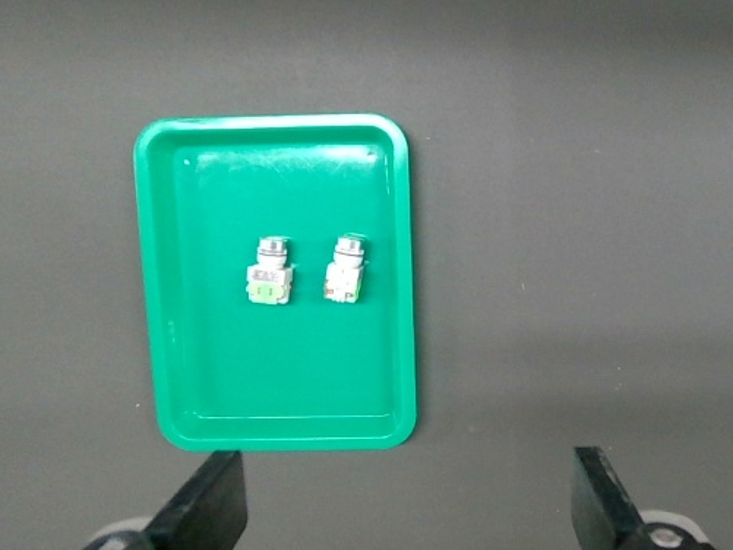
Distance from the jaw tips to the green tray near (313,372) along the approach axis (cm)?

42.3 cm

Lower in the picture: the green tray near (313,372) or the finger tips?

the finger tips

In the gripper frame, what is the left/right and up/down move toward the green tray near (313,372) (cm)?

left 12.9 cm, down 7.9 cm

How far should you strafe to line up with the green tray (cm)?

left 12.9 cm

